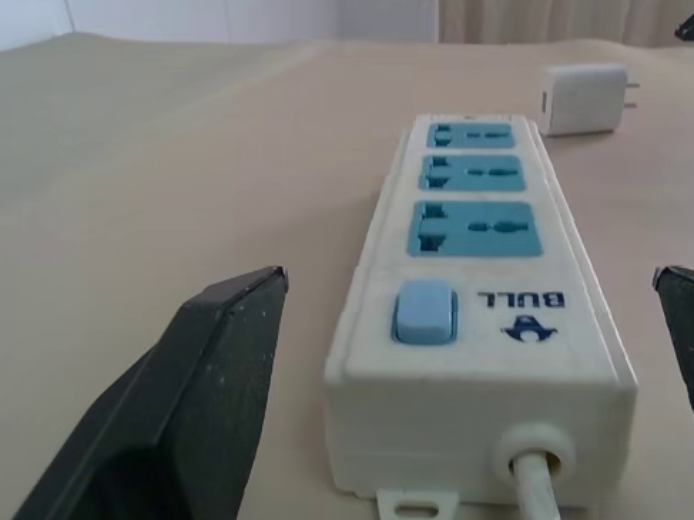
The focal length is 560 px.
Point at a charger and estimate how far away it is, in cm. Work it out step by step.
Location: (583, 99)
Opposite edges: (542, 101), (624, 101)
Apparent size = 624 - 542 = 82 px
Actual size: about 4.8 cm
Depth = focal length * actual size / apparent size = 560 * 4.8 / 82 = 32.8 cm
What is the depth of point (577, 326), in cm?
11.1
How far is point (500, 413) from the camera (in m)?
0.103
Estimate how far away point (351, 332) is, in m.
0.111
